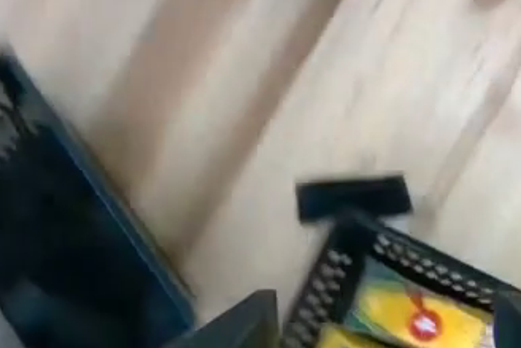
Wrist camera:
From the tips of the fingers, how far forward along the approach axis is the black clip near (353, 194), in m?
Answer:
Around 0.143 meters.
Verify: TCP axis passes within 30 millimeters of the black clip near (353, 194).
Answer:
Yes.
